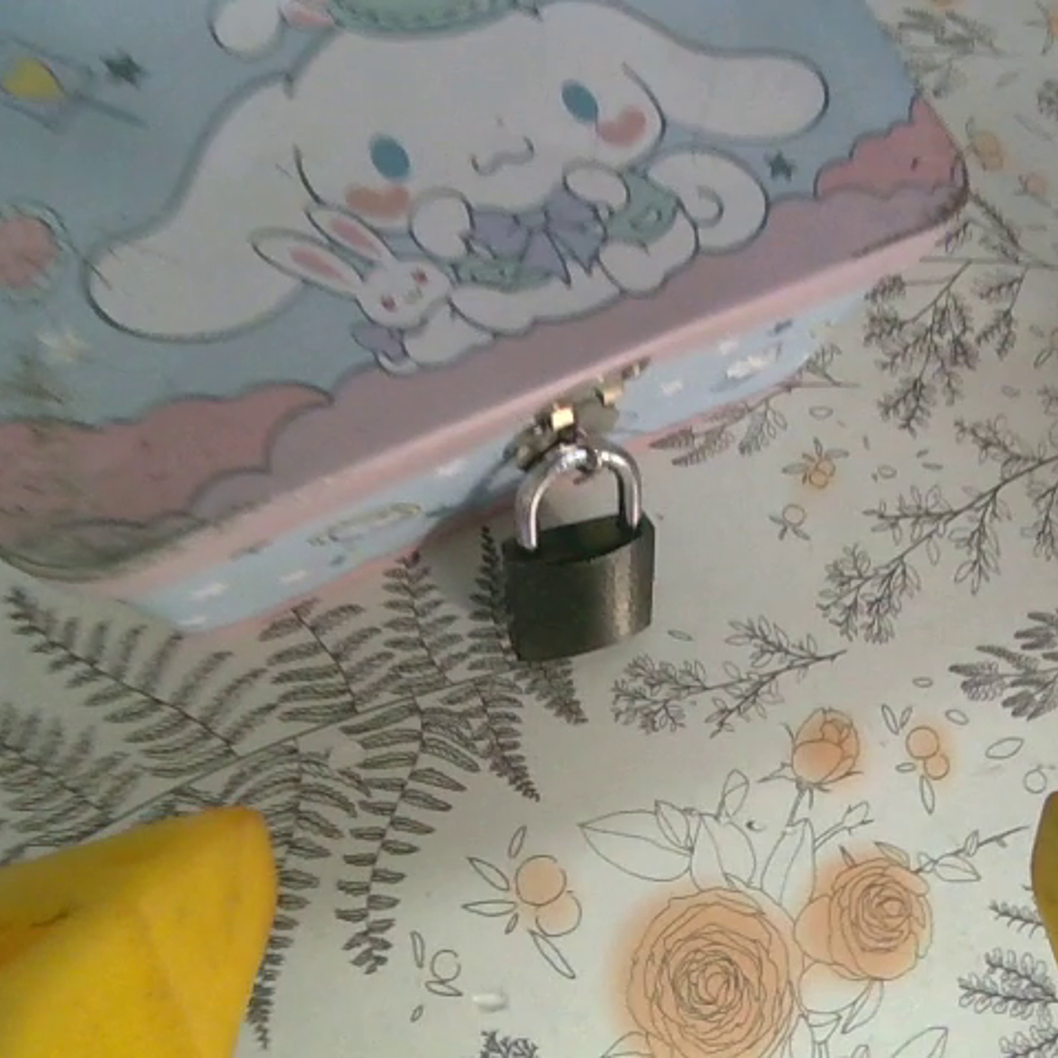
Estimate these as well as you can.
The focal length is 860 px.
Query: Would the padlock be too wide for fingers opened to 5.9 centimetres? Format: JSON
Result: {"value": false}
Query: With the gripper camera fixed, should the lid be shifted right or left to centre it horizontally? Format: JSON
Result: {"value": "right"}
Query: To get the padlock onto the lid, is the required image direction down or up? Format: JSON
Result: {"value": "up"}
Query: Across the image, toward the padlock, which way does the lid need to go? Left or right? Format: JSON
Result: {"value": "right"}
